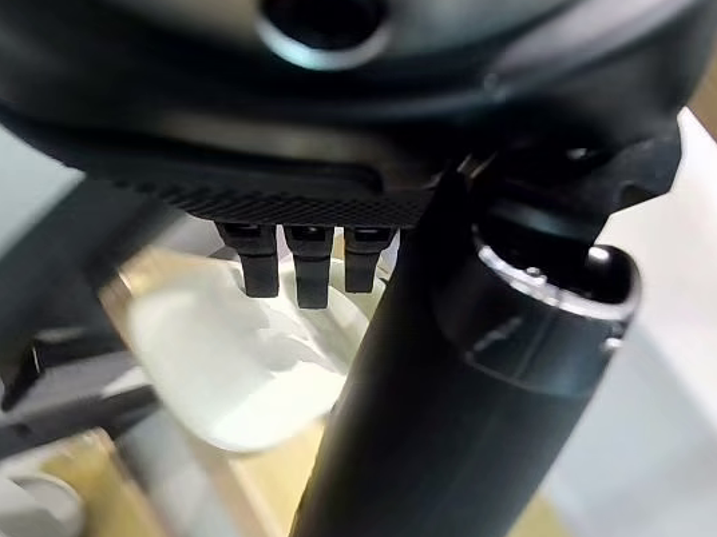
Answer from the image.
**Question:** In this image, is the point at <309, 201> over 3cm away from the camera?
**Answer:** Yes

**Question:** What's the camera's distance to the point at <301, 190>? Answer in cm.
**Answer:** 6.5cm

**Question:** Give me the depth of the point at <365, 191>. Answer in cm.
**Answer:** 6.5cm

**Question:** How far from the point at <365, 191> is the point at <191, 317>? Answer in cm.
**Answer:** 11.5cm

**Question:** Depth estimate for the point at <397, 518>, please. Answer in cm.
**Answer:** 6.4cm

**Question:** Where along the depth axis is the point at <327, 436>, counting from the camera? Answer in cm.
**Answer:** 7.6cm

